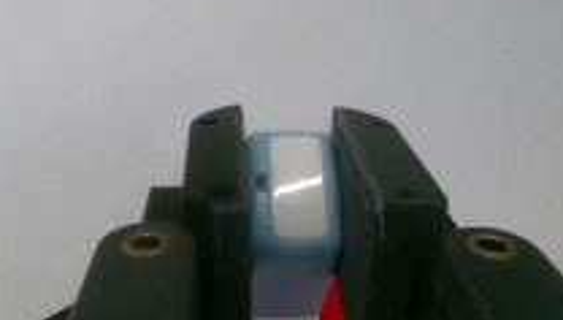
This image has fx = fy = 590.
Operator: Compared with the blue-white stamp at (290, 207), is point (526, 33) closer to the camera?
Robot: No
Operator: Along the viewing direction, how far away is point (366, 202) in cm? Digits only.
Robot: 8.8
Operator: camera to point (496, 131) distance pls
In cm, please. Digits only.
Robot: 20.7
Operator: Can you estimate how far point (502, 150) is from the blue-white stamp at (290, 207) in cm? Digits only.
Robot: 12.6
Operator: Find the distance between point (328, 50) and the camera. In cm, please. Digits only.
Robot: 22.4
